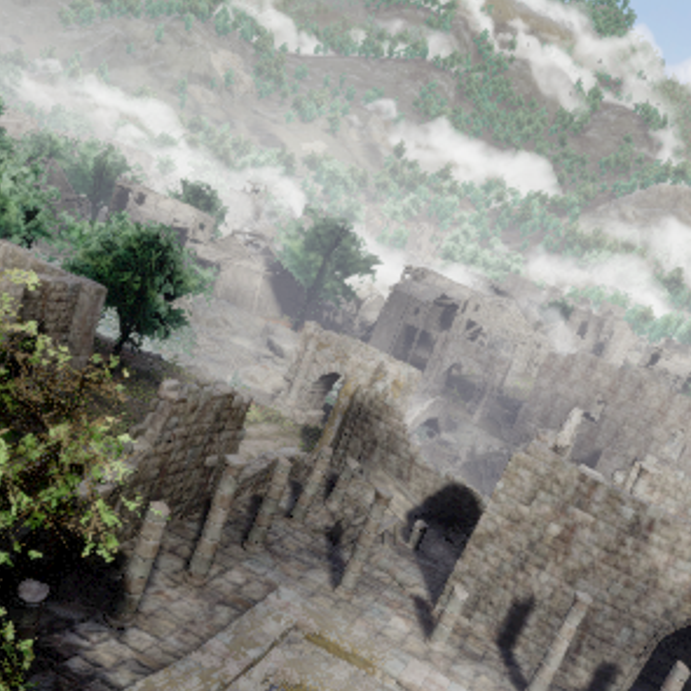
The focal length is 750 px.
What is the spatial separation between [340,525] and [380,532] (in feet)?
5.73

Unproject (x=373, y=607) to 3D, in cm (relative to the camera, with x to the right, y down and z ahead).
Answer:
(91, 878, 2389)

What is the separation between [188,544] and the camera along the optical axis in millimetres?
23676

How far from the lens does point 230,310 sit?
83.4 m

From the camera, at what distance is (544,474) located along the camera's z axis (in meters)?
23.7

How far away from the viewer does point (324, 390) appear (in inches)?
1953

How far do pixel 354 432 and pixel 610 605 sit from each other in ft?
54.2

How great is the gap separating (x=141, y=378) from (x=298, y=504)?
21.3 metres

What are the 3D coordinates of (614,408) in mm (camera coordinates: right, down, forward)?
(25865, 6184, 69819)

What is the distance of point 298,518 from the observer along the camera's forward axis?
92.4 feet

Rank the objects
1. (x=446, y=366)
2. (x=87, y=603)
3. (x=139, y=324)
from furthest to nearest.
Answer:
(x=446, y=366), (x=139, y=324), (x=87, y=603)

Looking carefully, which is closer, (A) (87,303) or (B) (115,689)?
(B) (115,689)

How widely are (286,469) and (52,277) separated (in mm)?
16354

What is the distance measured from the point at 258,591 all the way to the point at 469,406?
2169 inches

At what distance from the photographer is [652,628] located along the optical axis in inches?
897

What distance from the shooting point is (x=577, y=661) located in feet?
77.6

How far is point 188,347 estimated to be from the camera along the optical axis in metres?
75.2

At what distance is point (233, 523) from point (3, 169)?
88.3 ft

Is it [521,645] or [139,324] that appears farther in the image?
[139,324]

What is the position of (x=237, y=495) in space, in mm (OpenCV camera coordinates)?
(-4127, 5926, 28986)

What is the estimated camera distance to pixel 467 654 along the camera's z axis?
23043 millimetres

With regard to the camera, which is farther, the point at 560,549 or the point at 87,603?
the point at 560,549

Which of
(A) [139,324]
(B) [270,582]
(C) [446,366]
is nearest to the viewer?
(B) [270,582]
